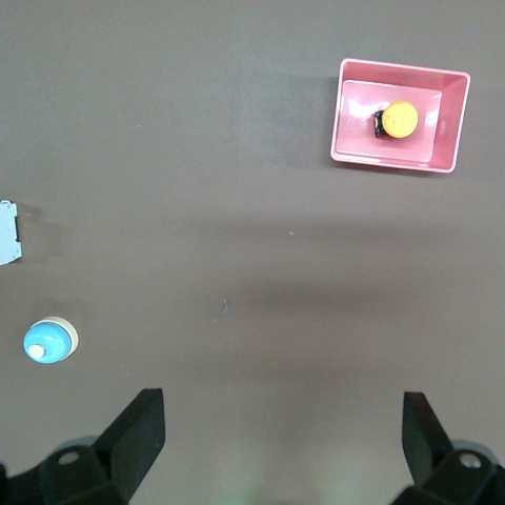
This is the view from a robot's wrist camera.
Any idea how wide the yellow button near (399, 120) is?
Roughly 0.038 metres.
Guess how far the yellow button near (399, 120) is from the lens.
Estimated at 0.443 metres.
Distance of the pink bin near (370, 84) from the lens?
Approximately 0.510 metres.
